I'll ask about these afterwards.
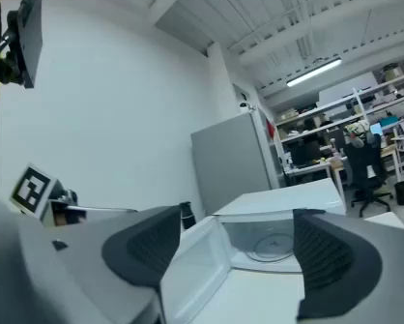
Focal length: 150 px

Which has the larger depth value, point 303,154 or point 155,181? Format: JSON {"value": "point 303,154"}
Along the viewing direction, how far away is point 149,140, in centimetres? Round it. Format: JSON {"value_cm": 102}
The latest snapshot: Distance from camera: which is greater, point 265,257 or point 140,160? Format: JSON {"value": "point 140,160"}
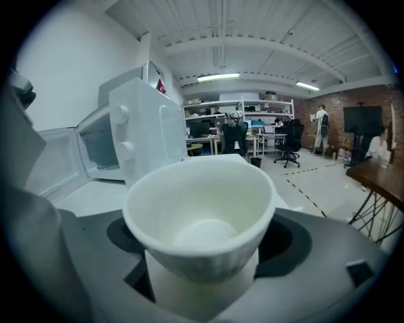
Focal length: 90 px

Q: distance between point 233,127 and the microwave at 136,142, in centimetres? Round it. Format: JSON {"value_cm": 177}
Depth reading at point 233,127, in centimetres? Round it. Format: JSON {"value_cm": 169}
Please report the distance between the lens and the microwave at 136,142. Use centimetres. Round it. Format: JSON {"value_cm": 17}
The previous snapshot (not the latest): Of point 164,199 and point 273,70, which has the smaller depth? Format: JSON {"value": "point 164,199"}
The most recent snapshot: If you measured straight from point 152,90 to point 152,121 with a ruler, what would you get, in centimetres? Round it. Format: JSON {"value_cm": 8}
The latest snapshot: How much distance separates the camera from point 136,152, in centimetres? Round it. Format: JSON {"value_cm": 18}
